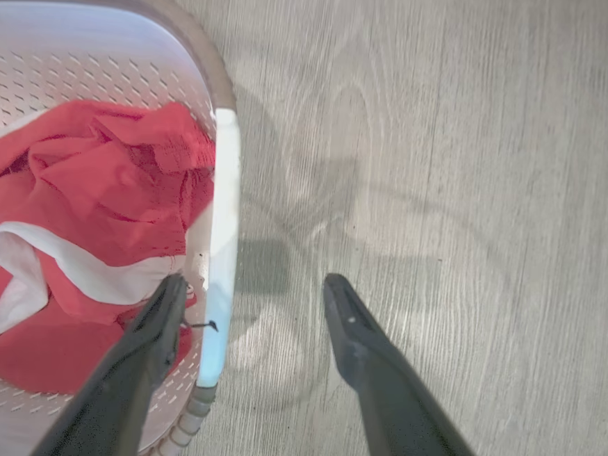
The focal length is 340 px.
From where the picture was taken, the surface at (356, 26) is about 32 cm away.
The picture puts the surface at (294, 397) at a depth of 30 cm.
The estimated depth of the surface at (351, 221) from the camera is 32 cm.
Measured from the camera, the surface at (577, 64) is 34 cm away.
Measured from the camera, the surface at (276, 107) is 31 cm away.
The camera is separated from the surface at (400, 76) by 32 cm.
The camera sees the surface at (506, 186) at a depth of 33 cm.
